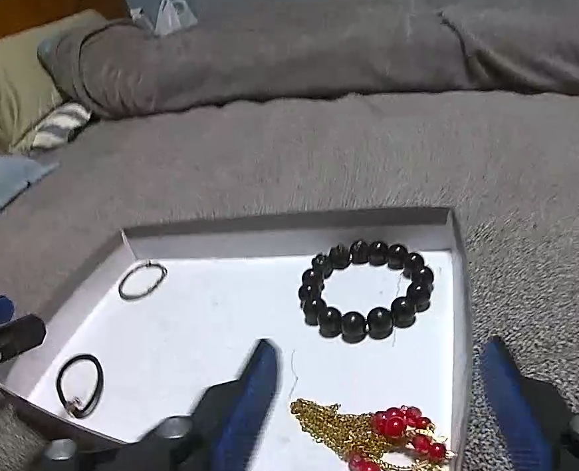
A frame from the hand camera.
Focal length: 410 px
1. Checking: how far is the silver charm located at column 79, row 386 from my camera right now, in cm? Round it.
The silver charm located at column 79, row 386 sits about 24 centimetres away.
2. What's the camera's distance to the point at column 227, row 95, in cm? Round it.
Estimated at 77 centimetres.
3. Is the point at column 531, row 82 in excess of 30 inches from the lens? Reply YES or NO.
NO
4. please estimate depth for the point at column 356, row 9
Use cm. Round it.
99 centimetres from the camera.
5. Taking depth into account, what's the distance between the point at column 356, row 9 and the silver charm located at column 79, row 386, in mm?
Straight line: 1085 millimetres.
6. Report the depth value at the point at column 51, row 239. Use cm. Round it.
I'd estimate 47 centimetres.
